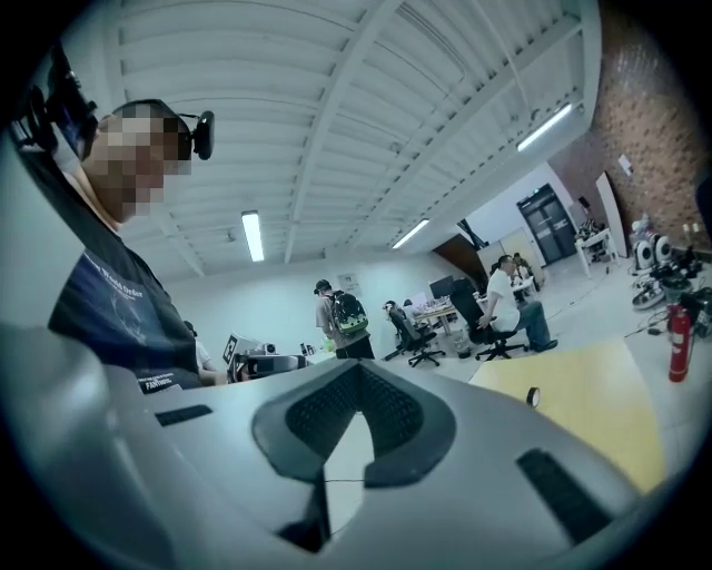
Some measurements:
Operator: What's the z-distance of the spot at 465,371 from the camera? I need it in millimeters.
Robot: The spot at 465,371 sits 1774 millimeters from the camera.
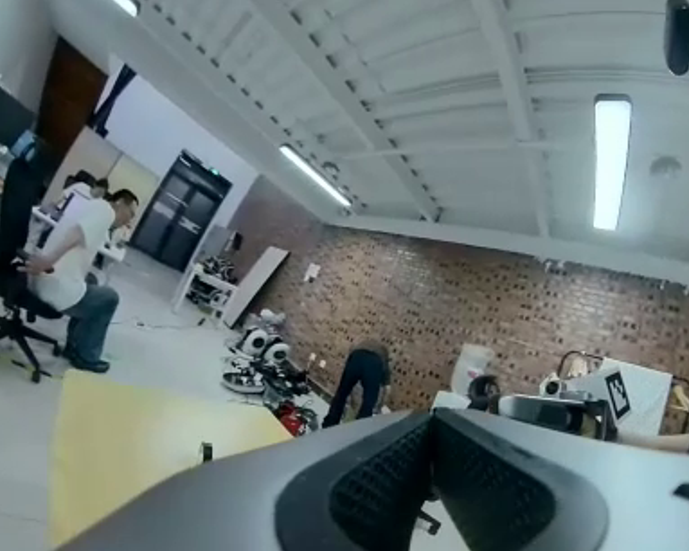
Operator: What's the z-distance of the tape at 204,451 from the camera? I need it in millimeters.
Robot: The tape at 204,451 sits 528 millimeters from the camera.
